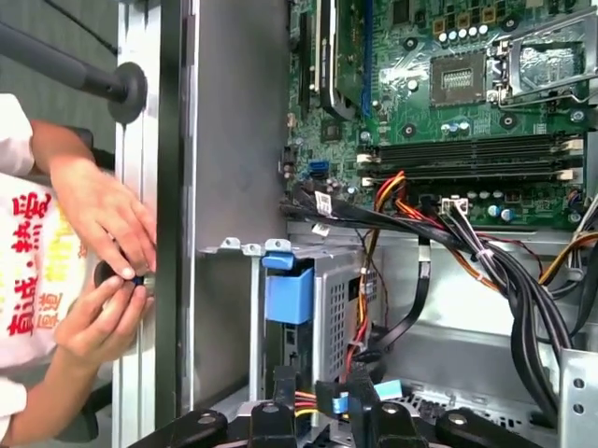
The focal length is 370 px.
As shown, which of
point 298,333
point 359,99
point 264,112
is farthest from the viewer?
point 264,112

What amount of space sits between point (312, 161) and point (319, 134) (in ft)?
0.083

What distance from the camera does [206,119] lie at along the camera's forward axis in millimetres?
269

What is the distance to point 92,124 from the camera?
1514 mm

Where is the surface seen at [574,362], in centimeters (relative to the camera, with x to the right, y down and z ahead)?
(11.0, 5.4, 14.6)

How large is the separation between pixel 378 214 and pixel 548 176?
0.124 m

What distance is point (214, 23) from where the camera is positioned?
10.49 inches

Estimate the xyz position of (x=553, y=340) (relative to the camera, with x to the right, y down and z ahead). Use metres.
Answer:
(0.137, 0.060, 0.196)

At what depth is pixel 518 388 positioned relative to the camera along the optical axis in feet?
0.962

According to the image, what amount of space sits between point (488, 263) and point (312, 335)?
117 millimetres

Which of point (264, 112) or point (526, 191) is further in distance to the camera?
point (264, 112)

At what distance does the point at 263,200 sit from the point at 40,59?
1.004 feet

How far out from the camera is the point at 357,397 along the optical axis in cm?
12.0

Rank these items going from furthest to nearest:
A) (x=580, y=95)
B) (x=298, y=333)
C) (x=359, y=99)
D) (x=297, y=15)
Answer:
(x=297, y=15) → (x=359, y=99) → (x=580, y=95) → (x=298, y=333)

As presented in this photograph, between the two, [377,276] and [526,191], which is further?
[377,276]

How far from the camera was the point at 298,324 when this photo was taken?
21.2cm

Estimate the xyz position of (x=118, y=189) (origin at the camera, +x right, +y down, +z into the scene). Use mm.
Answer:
(-233, -49, 481)

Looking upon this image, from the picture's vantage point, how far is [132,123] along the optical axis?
504mm

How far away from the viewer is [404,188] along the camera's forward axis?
0.283m

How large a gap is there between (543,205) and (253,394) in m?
0.244

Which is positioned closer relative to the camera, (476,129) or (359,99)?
(476,129)

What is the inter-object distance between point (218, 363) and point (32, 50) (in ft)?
1.279

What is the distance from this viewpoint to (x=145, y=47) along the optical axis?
493 mm
